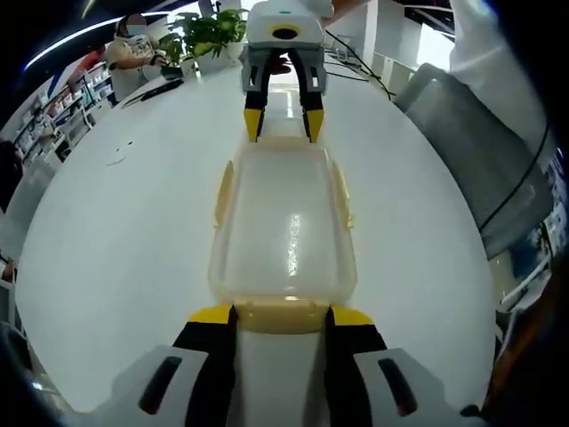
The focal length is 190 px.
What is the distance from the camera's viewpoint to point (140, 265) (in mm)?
134

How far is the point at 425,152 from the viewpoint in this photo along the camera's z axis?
0.229 meters

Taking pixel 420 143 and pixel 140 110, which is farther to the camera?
pixel 140 110

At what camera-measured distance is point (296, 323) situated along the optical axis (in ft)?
0.354

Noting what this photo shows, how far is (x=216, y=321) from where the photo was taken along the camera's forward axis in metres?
0.083

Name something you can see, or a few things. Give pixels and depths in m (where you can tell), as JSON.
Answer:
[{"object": "clear plastic food container", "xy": [284, 227]}, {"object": "side latches", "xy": [223, 191], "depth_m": 0.169}, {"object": "yellow end latch", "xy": [281, 315], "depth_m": 0.109}, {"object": "round white table", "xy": [116, 249]}]

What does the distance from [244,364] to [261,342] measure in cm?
2.1

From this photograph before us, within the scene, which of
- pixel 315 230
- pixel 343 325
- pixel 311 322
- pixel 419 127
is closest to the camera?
pixel 343 325

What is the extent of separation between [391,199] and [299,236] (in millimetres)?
111

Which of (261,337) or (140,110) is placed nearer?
(261,337)

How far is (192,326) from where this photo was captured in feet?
0.242

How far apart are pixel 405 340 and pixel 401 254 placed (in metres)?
0.075

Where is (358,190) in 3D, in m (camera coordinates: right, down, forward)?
(0.078, -0.030, 0.178)

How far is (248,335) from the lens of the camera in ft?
0.358

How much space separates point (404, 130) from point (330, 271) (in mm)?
312

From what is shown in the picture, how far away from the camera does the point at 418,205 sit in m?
0.169

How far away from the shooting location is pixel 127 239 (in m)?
0.148

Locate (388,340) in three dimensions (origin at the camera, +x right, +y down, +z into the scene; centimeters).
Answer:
(8.1, 9.0, 10.3)
